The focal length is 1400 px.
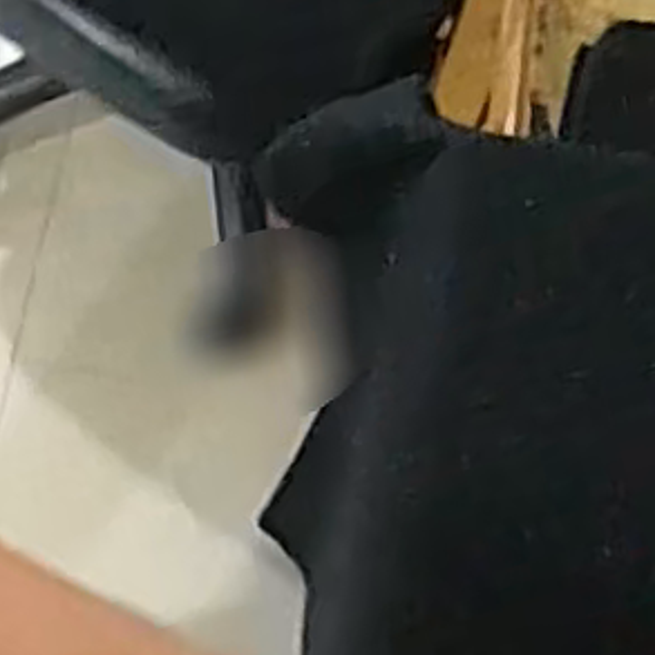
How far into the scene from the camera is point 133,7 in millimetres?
1217

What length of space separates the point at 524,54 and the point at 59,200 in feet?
2.81

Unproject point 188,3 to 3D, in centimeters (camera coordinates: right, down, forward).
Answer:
(-12.1, -28.2, 121.9)

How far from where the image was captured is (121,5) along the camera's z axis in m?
1.21

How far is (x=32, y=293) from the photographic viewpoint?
1399 millimetres

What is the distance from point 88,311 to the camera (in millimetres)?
1372

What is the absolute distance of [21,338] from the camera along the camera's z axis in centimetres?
138.9

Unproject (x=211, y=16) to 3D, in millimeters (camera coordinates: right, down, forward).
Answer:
(-102, -272, 1224)

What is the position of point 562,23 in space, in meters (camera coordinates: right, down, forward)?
(0.103, -0.134, 0.625)

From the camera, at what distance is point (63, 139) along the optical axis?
4.608ft

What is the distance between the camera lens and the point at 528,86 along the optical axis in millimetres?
620

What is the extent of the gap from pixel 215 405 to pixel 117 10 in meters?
0.36

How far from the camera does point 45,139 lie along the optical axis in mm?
1409

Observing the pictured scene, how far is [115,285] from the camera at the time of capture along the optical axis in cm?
135.9
